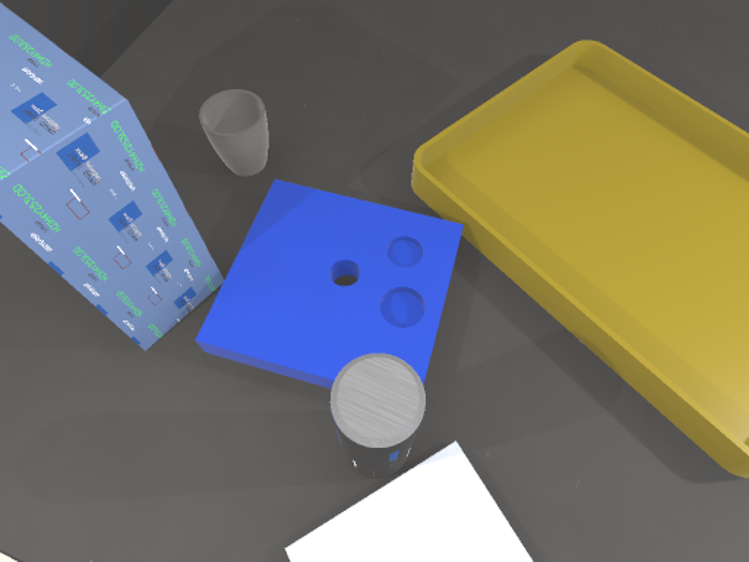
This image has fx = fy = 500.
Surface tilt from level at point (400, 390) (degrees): 0
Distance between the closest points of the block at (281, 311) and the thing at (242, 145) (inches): 1.3
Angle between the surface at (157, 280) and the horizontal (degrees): 90
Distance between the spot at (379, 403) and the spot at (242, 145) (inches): 11.8
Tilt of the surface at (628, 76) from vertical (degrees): 0
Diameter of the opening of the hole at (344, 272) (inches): 1.0
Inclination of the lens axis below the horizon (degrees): 62
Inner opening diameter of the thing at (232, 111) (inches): 2.1
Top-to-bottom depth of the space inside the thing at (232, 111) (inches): 2.6
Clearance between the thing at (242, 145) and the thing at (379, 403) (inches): 10.2
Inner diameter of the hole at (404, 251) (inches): 1.3
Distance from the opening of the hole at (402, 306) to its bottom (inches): 0.4
